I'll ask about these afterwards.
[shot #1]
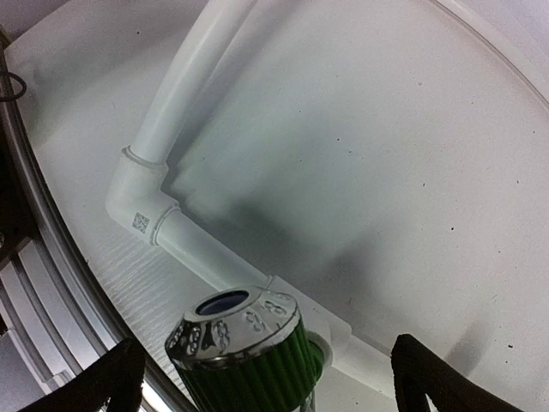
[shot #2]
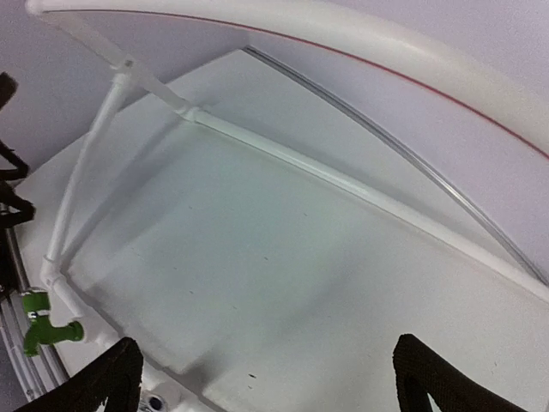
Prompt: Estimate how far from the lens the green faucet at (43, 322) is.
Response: Around 26.1 cm

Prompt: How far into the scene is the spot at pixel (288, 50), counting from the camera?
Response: Around 65.3 cm

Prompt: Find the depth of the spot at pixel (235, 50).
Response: Around 73.3 cm

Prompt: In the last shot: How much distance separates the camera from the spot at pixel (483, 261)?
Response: Around 40.6 cm

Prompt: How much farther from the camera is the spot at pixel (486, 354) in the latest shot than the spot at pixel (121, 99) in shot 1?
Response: 12.3 cm

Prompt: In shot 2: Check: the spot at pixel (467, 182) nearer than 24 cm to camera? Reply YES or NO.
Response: NO

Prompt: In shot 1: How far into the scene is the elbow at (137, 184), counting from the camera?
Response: Around 16.4 cm

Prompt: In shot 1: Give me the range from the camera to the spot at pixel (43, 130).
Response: Around 20.5 cm

